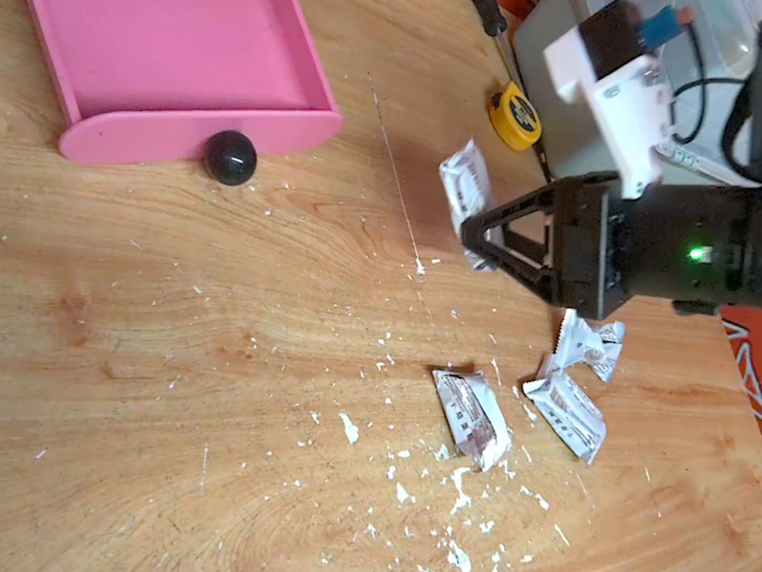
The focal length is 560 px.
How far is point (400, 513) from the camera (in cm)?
35.2
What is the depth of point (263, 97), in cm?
39.6
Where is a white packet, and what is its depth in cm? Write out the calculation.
Pixel: (483, 436)
Edge pixels: (456, 373), (494, 466)
Size in the image = √((494 − 456)² + (466 − 373)²) = 100 px
Real size ≈ 6.6 cm
Distance = focal length × real size ÷ size in the image = 560 × 6.6 ÷ 100 = 37.0 cm
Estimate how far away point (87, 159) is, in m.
0.303
